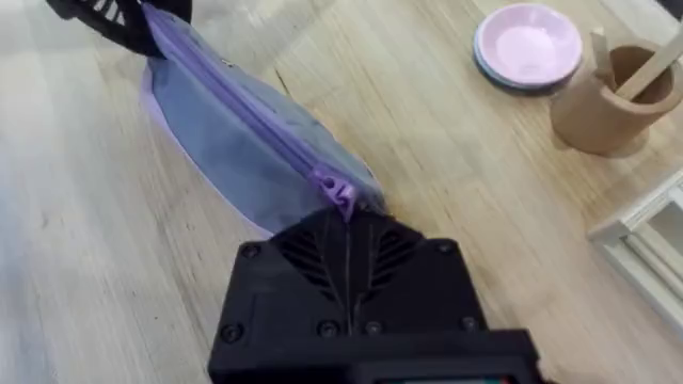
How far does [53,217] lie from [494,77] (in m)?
0.36

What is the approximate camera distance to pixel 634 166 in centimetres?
28.7

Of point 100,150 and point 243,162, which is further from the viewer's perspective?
point 100,150

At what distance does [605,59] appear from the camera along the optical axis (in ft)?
0.74

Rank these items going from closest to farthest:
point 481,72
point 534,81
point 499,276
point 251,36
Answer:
point 499,276 → point 534,81 → point 481,72 → point 251,36

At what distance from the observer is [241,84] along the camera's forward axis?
224 mm

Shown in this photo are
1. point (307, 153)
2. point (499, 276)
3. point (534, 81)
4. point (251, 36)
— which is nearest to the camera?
point (307, 153)

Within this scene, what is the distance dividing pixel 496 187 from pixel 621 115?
88mm

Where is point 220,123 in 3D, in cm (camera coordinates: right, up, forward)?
(-7.3, 3.7, 22.8)

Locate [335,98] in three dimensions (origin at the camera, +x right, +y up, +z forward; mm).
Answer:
(-9, 72, 320)

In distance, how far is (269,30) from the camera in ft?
1.14

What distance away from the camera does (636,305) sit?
0.25 meters

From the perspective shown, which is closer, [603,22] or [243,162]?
[243,162]

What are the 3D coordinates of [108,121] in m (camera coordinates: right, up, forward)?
(-0.198, 0.055, 0.324)

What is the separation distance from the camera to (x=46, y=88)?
0.34 metres

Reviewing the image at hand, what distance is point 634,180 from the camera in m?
0.28

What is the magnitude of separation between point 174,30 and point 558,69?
27.5 centimetres

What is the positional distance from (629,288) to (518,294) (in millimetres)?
73

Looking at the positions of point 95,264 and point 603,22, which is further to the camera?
point 603,22

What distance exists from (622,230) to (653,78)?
0.10 metres

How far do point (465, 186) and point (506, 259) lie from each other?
5.9 cm

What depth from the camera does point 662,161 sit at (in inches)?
11.30

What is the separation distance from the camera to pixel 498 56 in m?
0.32
